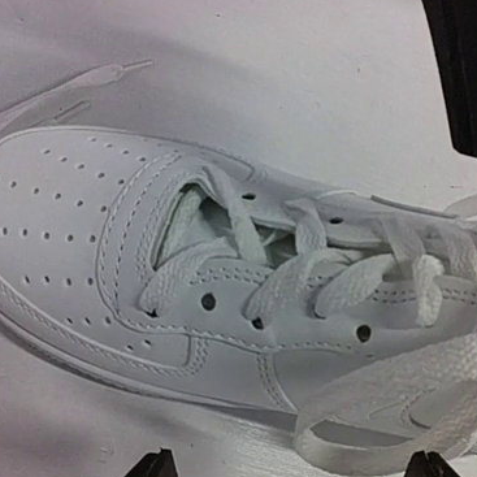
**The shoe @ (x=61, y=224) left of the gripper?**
Yes

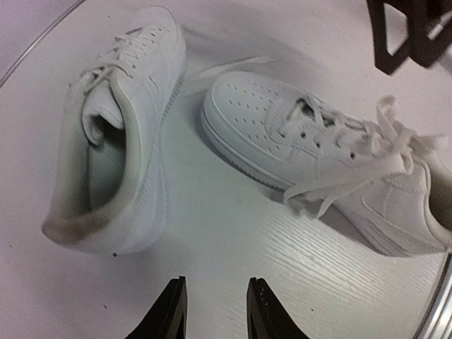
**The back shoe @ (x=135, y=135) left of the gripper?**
Yes

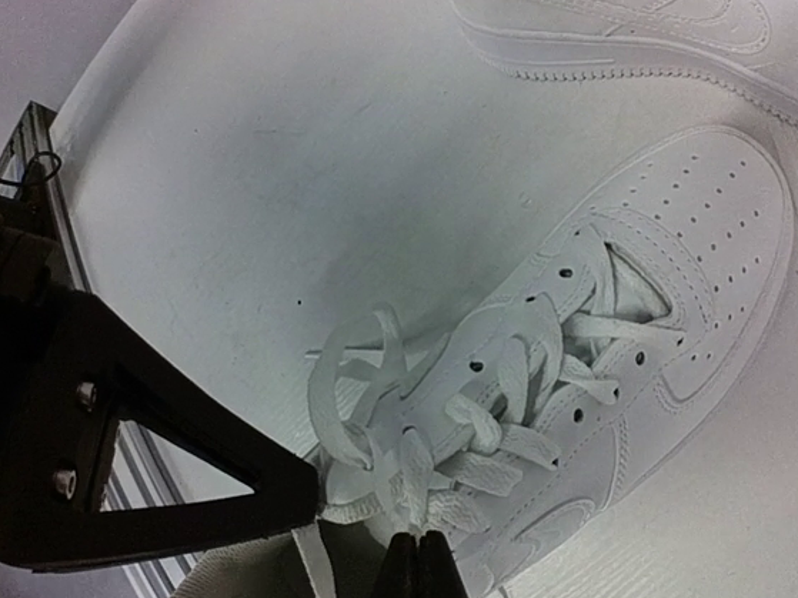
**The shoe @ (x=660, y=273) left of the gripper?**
No

